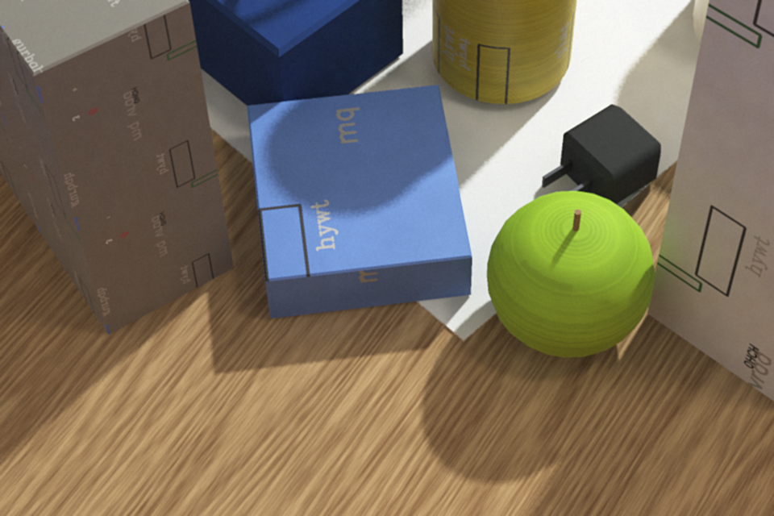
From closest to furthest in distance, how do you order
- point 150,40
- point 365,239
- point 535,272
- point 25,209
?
point 150,40
point 535,272
point 365,239
point 25,209

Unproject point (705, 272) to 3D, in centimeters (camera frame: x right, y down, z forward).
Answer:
(11.7, 0.5, 60.3)

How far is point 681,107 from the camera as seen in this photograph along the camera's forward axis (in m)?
0.711

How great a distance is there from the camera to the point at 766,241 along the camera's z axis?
565 millimetres

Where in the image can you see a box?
(358, 201)

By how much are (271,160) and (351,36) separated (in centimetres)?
6.7

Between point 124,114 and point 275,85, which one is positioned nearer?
point 124,114

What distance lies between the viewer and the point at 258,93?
69.7 centimetres

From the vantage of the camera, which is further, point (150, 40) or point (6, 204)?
point (6, 204)

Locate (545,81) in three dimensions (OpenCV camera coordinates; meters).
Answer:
(0.068, -0.075, 0.703)

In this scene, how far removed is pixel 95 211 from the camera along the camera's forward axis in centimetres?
59.1

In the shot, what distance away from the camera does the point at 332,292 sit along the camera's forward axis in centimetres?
64.2

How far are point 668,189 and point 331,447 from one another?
184mm

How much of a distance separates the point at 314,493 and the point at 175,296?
0.104 m

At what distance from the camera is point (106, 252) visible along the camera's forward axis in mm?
611

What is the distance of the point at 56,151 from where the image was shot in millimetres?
557

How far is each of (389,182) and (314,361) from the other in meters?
0.077

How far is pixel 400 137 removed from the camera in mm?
669
